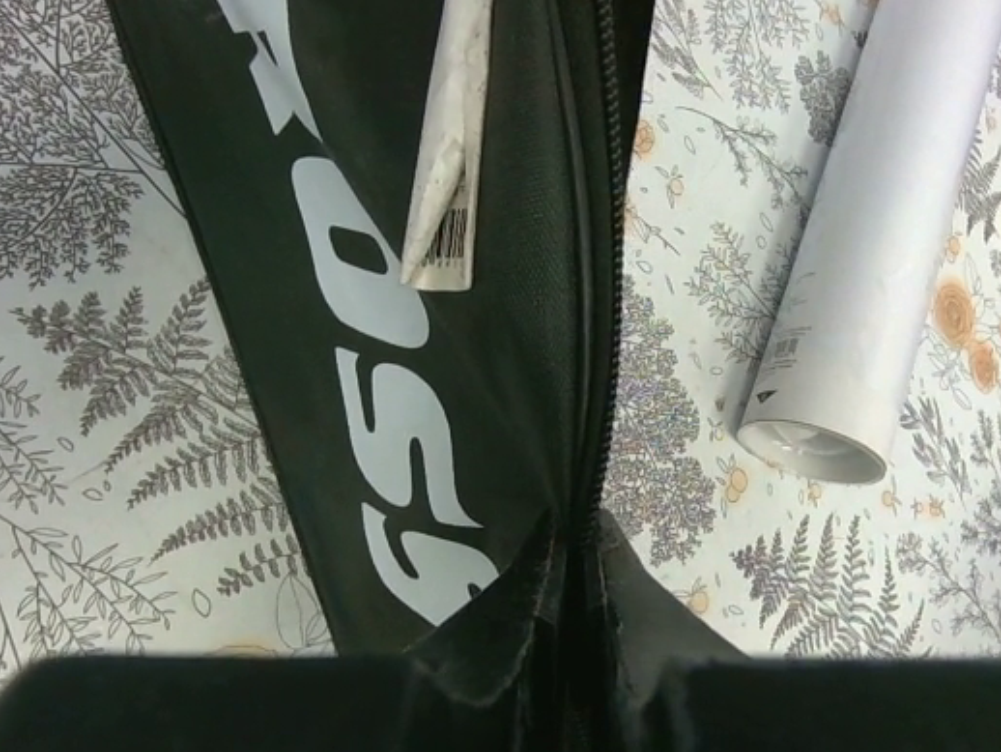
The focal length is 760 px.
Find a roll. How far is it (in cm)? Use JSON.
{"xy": [829, 391], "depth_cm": 30.6}
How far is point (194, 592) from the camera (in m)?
0.24
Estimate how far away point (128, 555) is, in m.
0.23
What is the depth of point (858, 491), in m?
0.40
